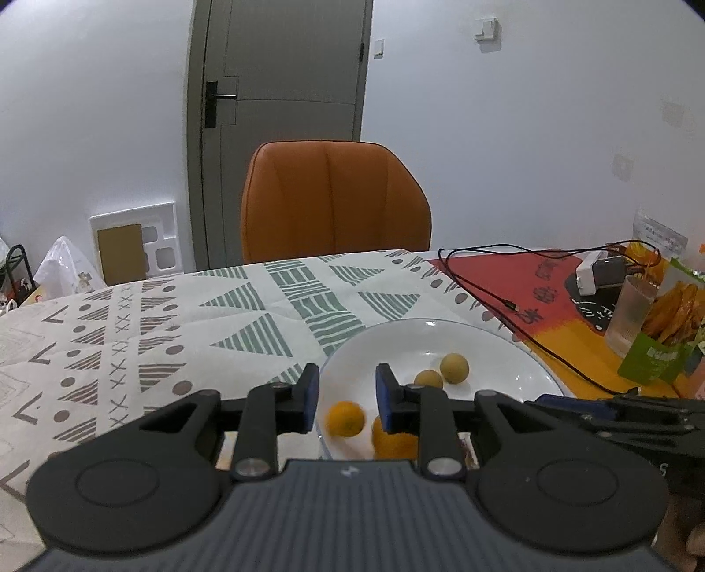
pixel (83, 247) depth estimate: 124.7 cm
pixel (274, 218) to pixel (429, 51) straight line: 101.3 cm
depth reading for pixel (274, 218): 63.2 cm
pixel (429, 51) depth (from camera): 101.0 cm
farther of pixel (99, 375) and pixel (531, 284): pixel (531, 284)
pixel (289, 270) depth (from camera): 45.5 cm
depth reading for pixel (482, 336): 30.1 cm
